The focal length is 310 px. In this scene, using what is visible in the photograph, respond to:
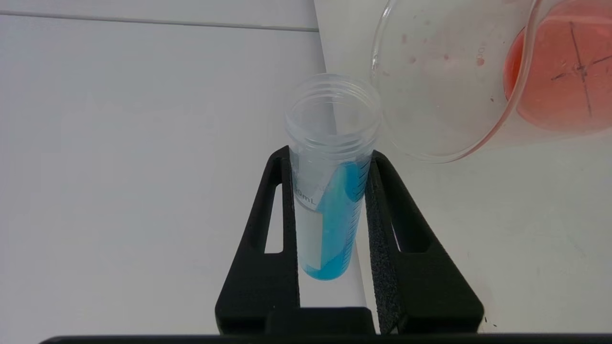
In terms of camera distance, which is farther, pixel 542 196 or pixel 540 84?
pixel 542 196

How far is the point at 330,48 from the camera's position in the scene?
1.364 feet

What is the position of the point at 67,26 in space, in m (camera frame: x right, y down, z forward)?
(-0.259, -0.158, 0.336)

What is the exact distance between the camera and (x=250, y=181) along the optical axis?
0.371 m

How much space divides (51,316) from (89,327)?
0.034 m

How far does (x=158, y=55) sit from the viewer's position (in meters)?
0.355

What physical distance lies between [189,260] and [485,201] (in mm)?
292

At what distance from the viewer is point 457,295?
67 mm

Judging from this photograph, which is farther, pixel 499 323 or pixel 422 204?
pixel 422 204

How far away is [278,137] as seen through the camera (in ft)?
1.290

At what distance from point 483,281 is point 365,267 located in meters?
0.166

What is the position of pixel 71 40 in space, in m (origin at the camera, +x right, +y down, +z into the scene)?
(-0.254, -0.142, 0.335)

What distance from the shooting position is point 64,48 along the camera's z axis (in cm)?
33.2

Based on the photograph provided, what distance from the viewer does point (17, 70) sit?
1.042ft

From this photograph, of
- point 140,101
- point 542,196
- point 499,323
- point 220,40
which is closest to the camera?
point 542,196

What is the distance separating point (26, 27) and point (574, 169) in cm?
50.0

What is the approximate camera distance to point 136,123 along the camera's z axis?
33.6 centimetres
